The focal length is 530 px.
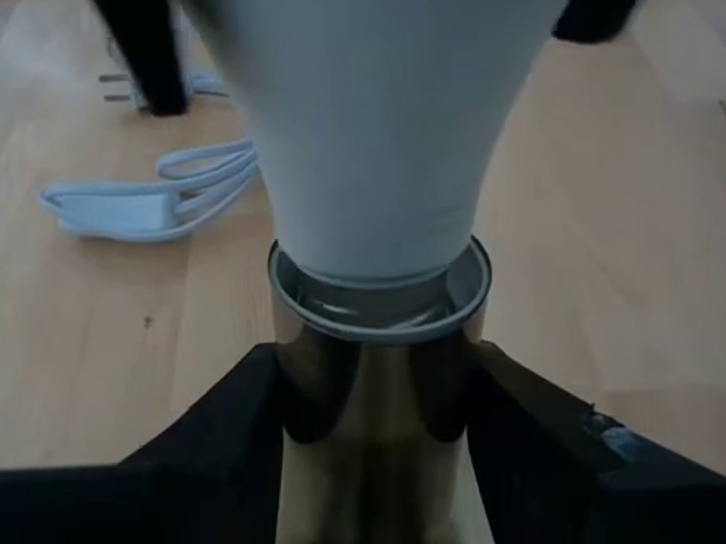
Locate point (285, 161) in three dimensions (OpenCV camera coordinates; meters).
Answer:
(-0.010, -0.014, 0.067)

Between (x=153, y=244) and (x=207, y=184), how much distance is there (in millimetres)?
41

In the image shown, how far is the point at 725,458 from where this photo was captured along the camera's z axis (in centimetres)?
19.0

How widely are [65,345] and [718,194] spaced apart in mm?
308

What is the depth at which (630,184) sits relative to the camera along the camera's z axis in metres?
0.260

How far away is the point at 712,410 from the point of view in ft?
0.655

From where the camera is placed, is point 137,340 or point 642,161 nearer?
point 137,340

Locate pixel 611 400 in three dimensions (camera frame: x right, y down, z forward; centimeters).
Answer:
(9.3, 4.8, 20.3)

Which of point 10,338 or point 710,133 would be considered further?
point 710,133

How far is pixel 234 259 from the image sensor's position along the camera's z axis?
24.8 cm

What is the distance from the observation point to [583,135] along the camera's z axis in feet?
0.919

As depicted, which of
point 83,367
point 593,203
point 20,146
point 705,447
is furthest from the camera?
point 20,146

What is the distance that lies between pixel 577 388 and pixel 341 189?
0.566ft

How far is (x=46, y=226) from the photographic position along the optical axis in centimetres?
26.7

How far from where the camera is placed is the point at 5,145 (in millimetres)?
305

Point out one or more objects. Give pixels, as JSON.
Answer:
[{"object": "coiled cord", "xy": [155, 198]}]

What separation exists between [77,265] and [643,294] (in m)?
0.261

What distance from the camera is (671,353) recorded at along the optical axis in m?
0.212
